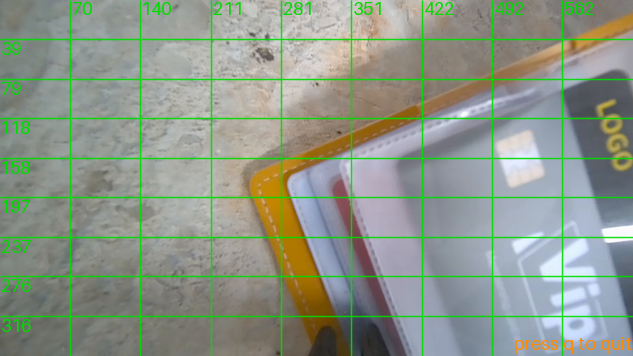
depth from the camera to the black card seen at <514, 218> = 78 millimetres
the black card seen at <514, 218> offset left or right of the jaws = right 44 millimetres
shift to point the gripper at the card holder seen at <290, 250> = left 17 millimetres; up 23 millimetres
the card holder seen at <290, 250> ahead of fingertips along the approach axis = 13 millimetres
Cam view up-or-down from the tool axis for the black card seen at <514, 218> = up
